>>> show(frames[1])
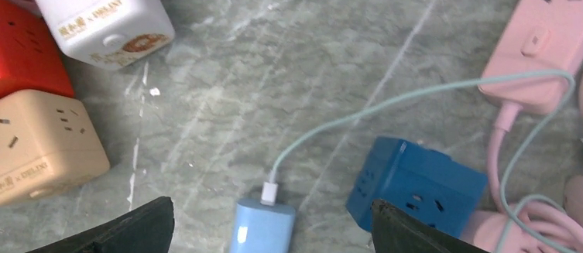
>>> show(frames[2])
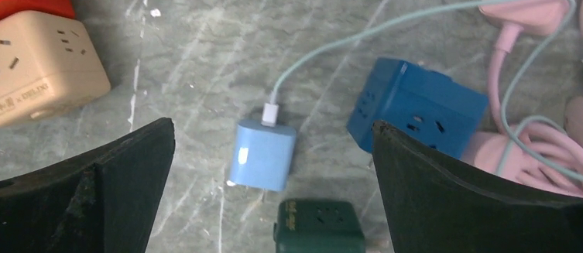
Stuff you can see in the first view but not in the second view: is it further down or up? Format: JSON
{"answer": "up"}
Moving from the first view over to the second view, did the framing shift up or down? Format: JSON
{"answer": "down"}
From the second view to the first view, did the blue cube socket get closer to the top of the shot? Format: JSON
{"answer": "no"}
